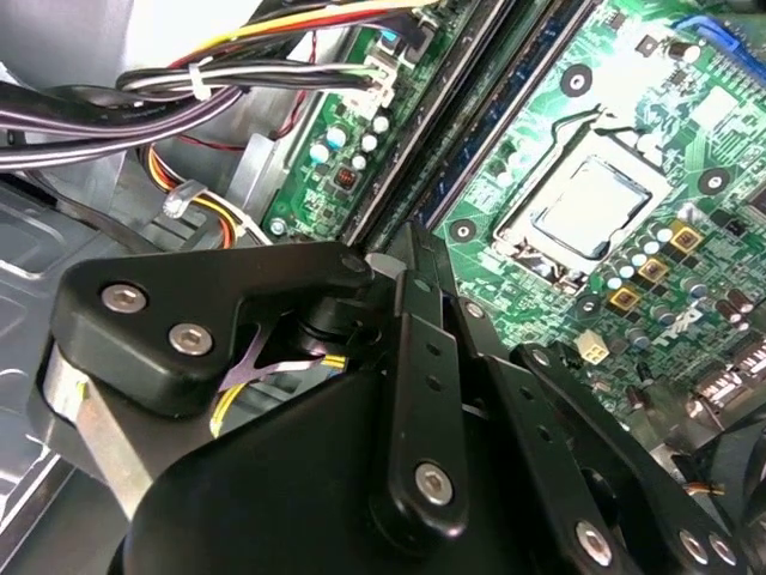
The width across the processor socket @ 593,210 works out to 5.2 centimeters.
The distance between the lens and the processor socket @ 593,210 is 20.1 centimeters.
